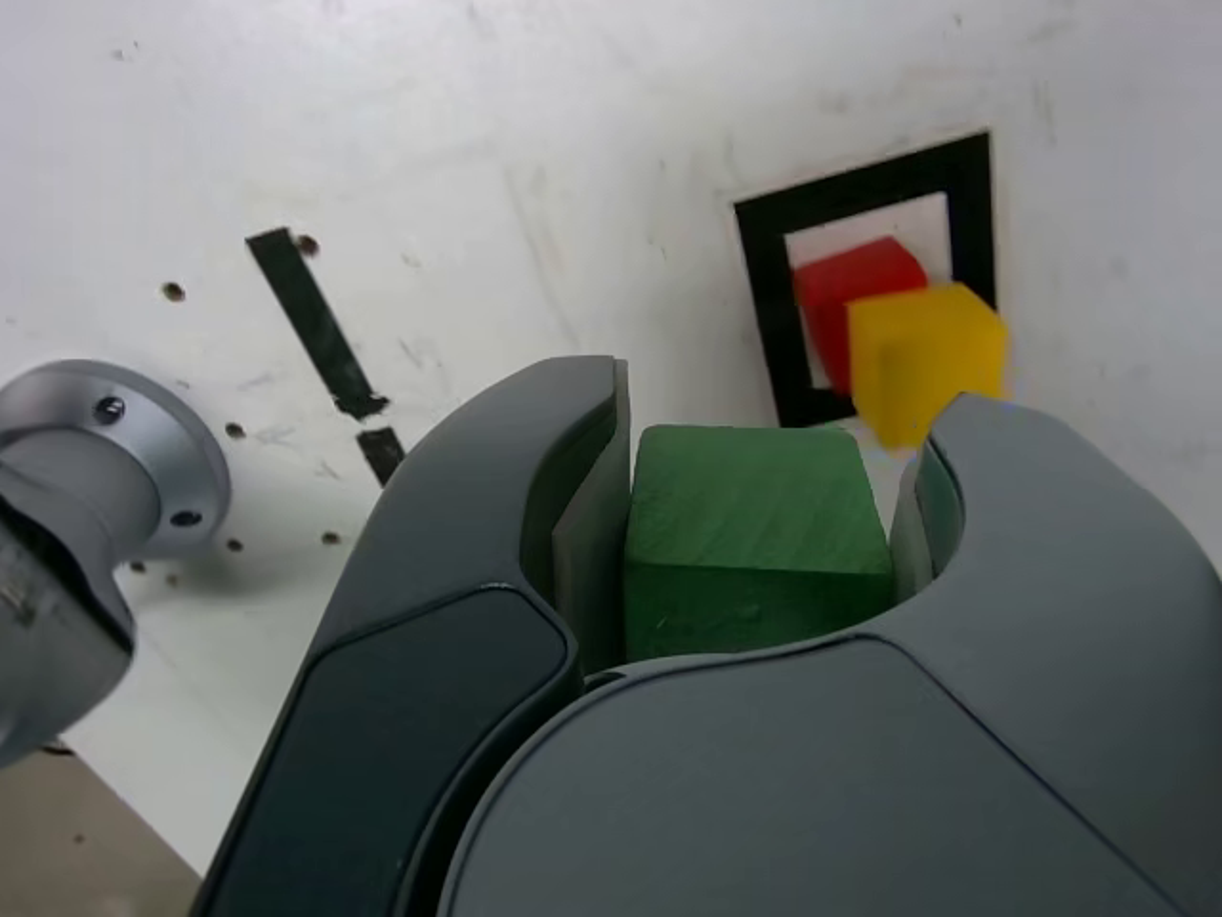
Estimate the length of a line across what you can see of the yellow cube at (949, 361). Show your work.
Real span ~ 4.8 cm
Opposite edges: (853, 377), (1005, 352)
Span in the image = sqrt((1005 - 853)**2 + (377 - 352)**2) = 154 px
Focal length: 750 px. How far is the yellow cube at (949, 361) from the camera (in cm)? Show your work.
Distance = focal length * real span / span in the image = 750 * 4.8 / 154 = 23.4 cm
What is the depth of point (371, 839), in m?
0.057
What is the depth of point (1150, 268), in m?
0.292
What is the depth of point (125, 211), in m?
0.294
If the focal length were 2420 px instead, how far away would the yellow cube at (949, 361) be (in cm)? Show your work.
Distance = focal length * real span / span in the image = 2420 * 4.8 / 154 = 75.4 cm
